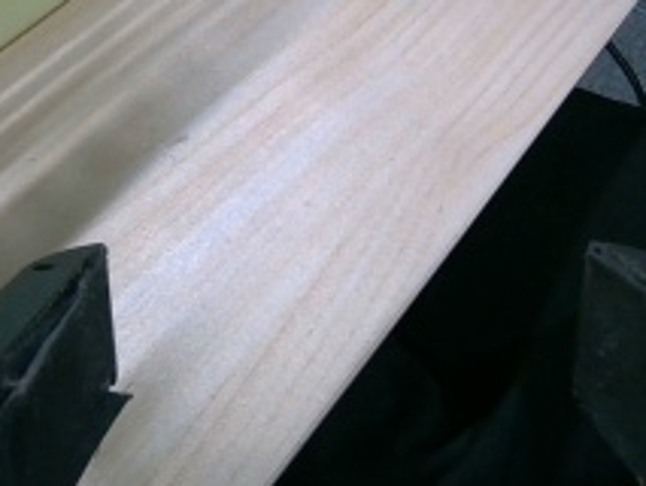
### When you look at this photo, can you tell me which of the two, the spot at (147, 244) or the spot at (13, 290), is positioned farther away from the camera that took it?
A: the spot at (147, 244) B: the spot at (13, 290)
A: the spot at (147, 244)

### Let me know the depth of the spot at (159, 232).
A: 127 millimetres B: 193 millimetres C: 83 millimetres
A: 127 millimetres

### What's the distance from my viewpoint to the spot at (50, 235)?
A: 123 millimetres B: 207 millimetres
A: 123 millimetres

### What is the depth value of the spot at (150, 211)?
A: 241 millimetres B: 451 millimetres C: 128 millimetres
C: 128 millimetres

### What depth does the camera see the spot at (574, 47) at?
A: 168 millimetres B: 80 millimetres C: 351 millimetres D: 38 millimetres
A: 168 millimetres

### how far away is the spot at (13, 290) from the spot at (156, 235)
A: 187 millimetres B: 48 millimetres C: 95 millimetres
B: 48 millimetres

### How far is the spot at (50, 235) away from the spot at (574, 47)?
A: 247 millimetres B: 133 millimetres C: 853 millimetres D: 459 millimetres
B: 133 millimetres

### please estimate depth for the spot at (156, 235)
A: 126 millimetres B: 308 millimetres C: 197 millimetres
A: 126 millimetres

